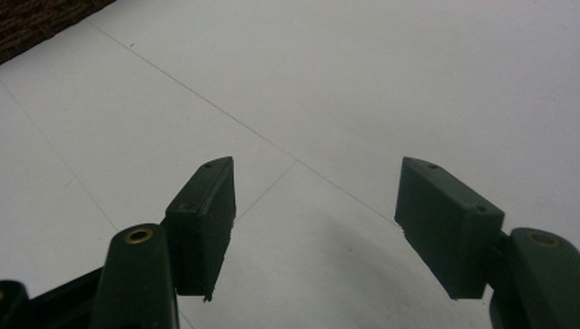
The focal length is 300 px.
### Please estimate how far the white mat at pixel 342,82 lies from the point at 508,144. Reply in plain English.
From the white mat at pixel 342,82 to the point at 508,144 it is 3.9 inches.

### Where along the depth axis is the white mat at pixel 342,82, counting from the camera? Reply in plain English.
In this image, the depth of the white mat at pixel 342,82 is roughly 7.7 inches.

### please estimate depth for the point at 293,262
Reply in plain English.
Relative to the camera, the point at 293,262 sits at a depth of 5.3 inches.

